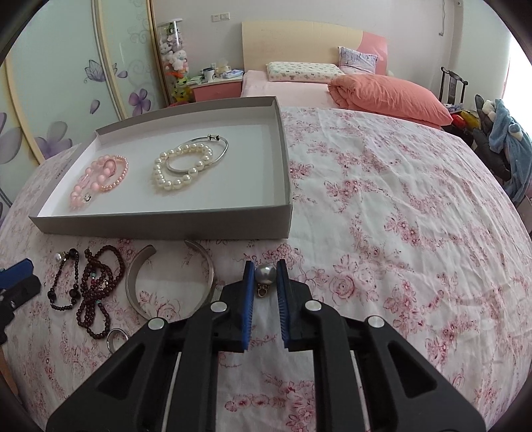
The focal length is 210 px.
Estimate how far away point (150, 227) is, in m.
0.129
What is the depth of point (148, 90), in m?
1.432
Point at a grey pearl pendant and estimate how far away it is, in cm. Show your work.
Pixel: (265, 273)
Opposite edges: (265, 263), (265, 284)
Span in pixels = 284 - 263 = 21 px
Real span ≈ 1.3 cm
Distance = focal length × real span / span in pixels = 210 × 1.3 / 21 = 13.0 cm
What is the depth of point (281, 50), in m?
1.478
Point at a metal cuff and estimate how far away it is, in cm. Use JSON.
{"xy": [148, 251], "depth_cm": 13.6}
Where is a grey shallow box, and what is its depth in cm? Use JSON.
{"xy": [241, 198], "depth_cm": 17.0}
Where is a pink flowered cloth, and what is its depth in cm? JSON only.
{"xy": [405, 230], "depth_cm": 14.4}
